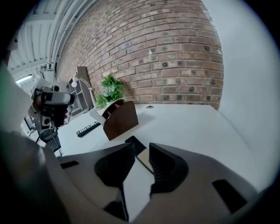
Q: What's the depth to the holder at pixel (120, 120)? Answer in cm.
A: 25.5 cm
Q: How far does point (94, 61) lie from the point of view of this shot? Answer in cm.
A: 56.6 cm
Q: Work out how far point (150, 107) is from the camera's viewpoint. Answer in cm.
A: 49.6 cm
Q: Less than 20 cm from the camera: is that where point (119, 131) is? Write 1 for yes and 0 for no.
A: 0
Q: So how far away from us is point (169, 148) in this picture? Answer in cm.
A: 7.9 cm
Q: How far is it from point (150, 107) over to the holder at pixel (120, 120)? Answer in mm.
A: 290 mm
